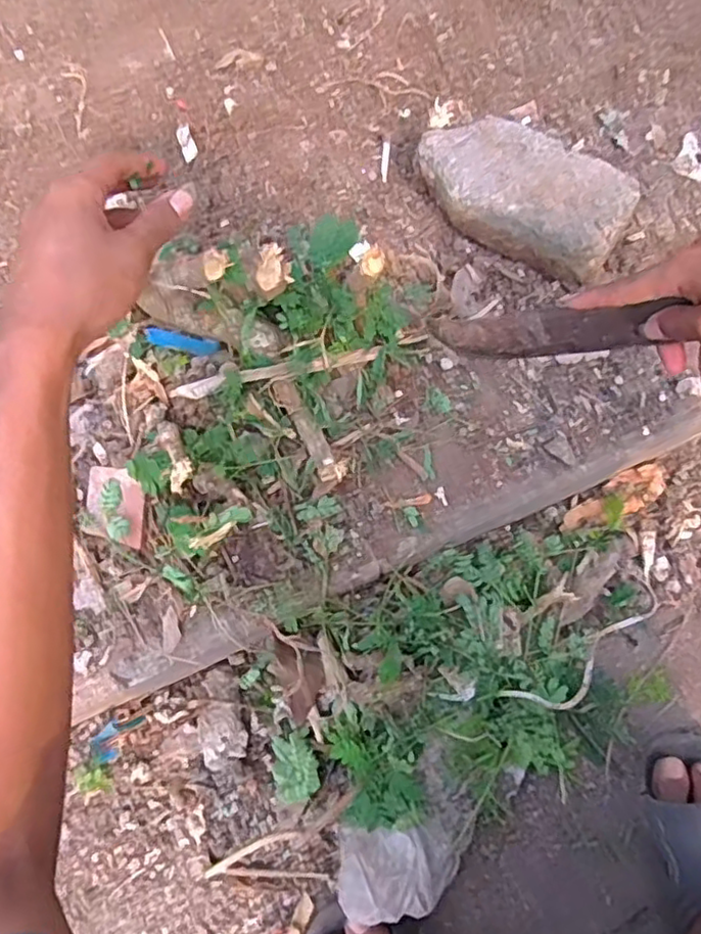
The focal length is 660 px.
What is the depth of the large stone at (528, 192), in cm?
62.4
